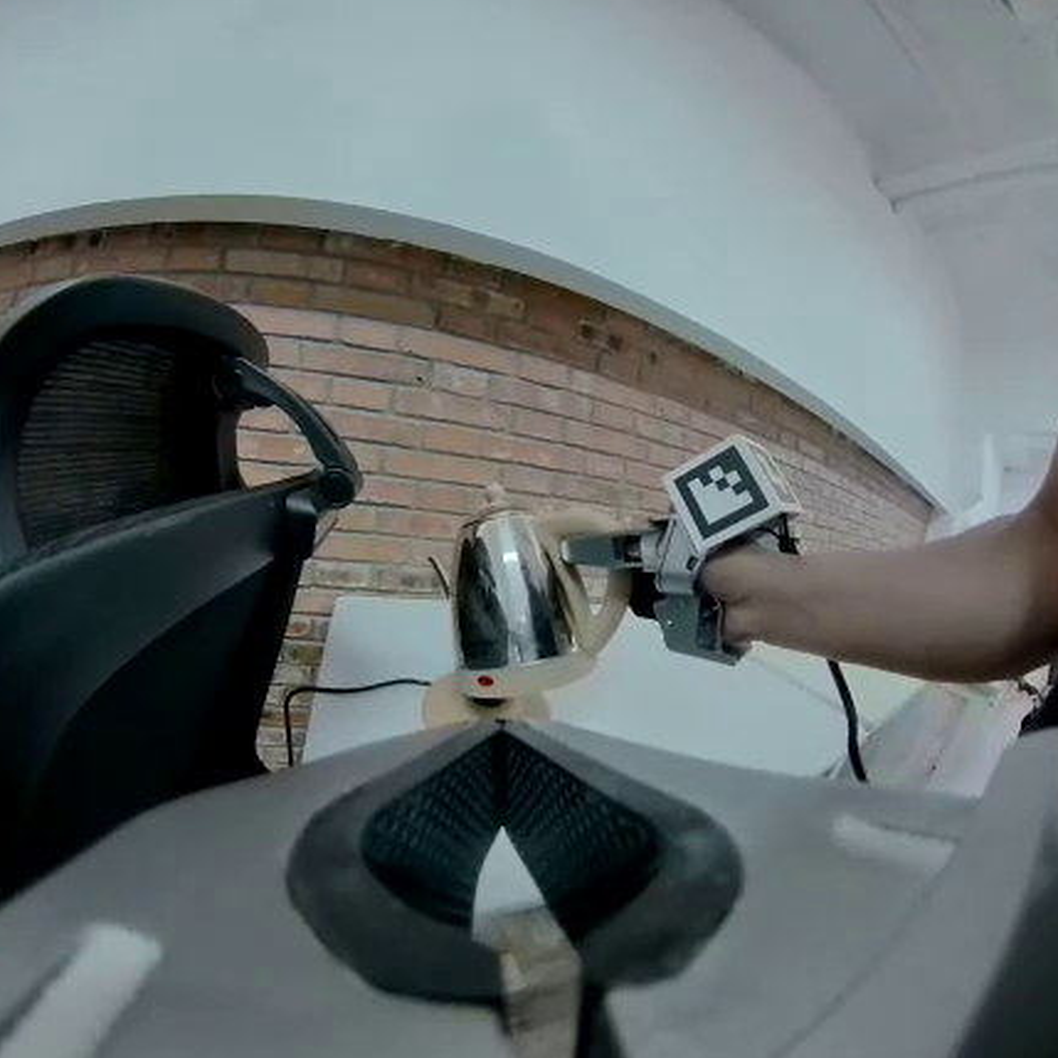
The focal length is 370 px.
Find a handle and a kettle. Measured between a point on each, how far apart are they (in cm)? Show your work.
Handle: pixel (598, 627), depth ≈ 35.5 cm
Kettle: pixel (526, 627), depth ≈ 34.8 cm
Gap across the image ≈ 7.1 cm
Depth gap = 35.5 - 34.8 = 0.7 cm
Straight-line distance = sqrt(gap across the image^2 + depth gap^2) = sqrt(7.1^2 + 0.7^2) = 7.1 cm
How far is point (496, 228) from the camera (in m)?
0.55
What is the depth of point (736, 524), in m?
0.23
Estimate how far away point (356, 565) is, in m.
0.72
